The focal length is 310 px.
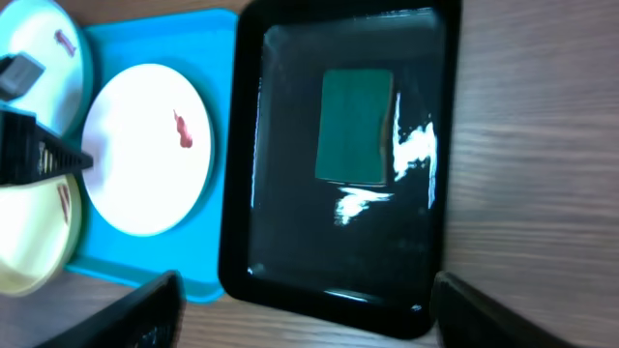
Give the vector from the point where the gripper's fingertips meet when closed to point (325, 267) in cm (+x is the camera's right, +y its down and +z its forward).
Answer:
(1.8, 5.3, 19.8)

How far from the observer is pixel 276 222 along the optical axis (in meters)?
0.312

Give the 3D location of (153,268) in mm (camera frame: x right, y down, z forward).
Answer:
(-178, 111, 362)

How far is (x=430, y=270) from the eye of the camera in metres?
0.261

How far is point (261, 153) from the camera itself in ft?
1.050

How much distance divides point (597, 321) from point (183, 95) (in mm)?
411

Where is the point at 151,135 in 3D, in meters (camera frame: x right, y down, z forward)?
(-0.181, -0.043, 0.363)

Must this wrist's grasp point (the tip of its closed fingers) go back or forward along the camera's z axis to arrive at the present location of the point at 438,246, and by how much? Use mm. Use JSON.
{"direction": "forward", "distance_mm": 160}

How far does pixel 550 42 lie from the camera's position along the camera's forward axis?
0.785ft

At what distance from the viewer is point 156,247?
0.361 meters

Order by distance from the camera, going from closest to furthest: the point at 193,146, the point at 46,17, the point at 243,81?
the point at 243,81 → the point at 193,146 → the point at 46,17

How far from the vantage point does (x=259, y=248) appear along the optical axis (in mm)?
317

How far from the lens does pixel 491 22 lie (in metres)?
0.254

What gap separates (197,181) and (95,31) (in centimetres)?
25.2

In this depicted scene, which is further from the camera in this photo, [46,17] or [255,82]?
[46,17]

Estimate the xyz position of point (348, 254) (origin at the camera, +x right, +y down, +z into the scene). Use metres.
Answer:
(0.038, 0.075, 0.286)

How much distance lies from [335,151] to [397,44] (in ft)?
0.366

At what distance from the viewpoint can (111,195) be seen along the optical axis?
379 millimetres

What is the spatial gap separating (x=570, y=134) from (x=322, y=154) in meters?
0.188

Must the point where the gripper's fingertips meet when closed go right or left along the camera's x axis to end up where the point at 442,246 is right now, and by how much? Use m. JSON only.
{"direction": "right", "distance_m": 0.109}

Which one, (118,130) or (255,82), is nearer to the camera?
(255,82)

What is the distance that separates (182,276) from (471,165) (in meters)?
0.314

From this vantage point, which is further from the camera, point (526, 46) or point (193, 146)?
point (193, 146)

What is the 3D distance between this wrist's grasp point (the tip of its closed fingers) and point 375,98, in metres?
0.193

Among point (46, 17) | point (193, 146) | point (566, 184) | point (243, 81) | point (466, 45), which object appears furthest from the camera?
point (46, 17)

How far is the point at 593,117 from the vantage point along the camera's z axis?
229mm

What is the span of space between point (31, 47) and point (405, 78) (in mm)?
500
